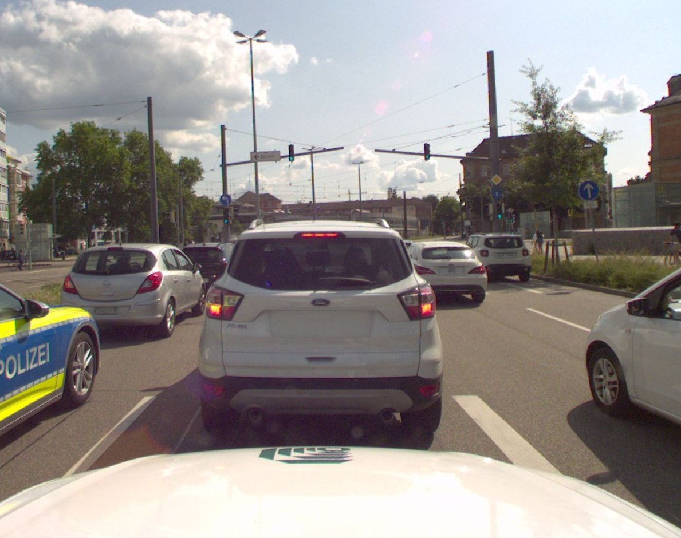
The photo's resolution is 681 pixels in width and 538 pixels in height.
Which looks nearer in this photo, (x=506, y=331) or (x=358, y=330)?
(x=358, y=330)

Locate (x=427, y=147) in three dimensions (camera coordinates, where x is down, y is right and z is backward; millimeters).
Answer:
(-6063, 4234, -28067)

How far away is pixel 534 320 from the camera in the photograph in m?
10.4

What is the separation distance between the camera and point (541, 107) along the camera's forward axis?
66.9 ft

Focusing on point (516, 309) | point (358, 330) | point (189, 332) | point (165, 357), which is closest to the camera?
point (358, 330)

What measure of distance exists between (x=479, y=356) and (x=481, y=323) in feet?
9.38

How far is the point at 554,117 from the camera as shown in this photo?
20.4m

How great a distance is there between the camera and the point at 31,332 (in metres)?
4.12

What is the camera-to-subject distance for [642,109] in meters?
47.3

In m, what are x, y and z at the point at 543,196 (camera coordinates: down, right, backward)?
(-2.66, 7.24, -20.71)

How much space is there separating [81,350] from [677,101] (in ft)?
166

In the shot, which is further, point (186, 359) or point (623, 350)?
point (186, 359)

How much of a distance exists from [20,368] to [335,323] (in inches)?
89.7

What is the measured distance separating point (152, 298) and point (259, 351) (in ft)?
16.6

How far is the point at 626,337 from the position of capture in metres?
4.70

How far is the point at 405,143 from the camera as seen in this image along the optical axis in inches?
1202

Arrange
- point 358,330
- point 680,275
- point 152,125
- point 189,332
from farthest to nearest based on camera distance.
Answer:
1. point 152,125
2. point 189,332
3. point 680,275
4. point 358,330

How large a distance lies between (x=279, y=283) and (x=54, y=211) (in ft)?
259

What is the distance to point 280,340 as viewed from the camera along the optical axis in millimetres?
3722

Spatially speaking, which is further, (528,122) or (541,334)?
(528,122)

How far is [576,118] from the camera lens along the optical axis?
63.6 ft

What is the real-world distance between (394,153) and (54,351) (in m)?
25.4

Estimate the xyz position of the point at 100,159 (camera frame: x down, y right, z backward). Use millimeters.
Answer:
(-14814, -33285, -73258)
